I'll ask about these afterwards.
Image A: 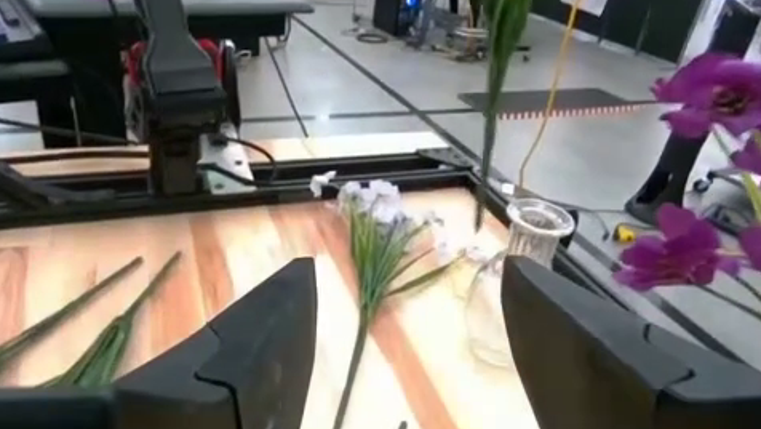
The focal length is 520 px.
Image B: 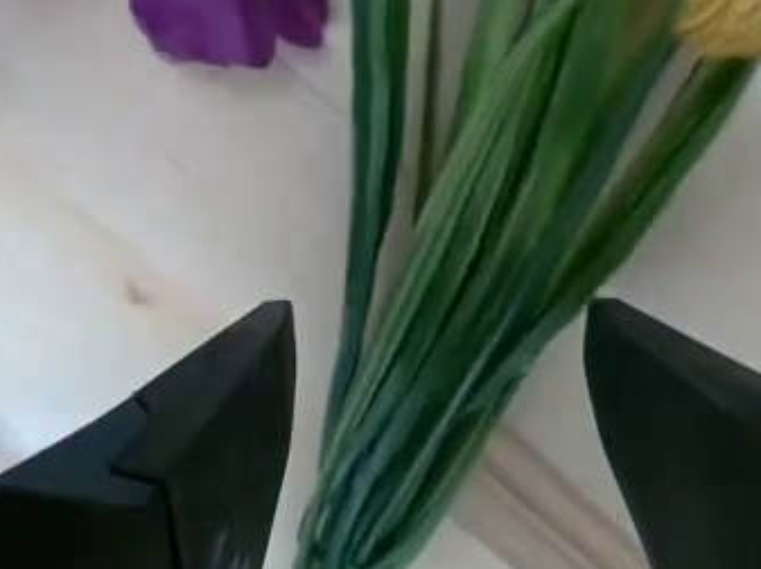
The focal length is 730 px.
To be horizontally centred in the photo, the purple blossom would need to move right.
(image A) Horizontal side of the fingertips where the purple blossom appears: right
